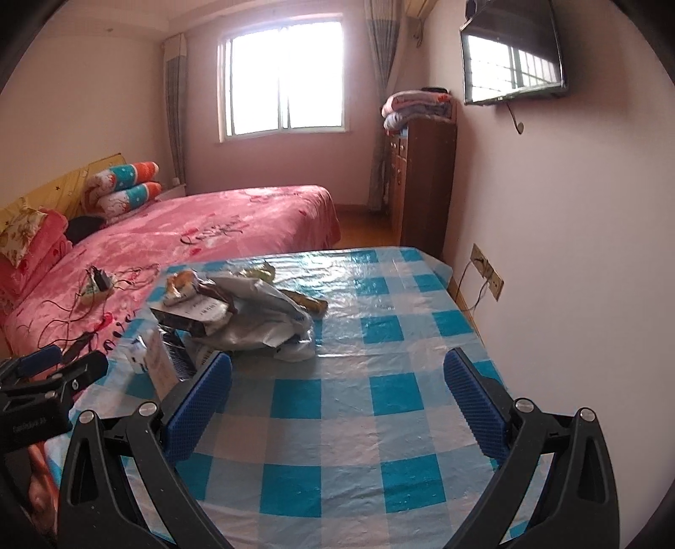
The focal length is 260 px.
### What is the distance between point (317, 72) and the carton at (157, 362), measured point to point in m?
about 2.88 m

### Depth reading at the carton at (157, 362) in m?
about 0.25 m

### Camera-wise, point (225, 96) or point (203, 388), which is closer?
point (203, 388)

